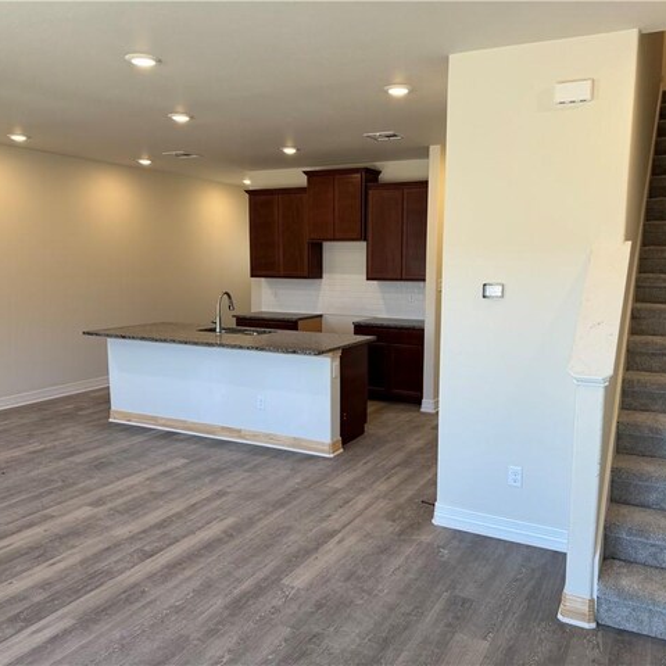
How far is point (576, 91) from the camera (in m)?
2.822
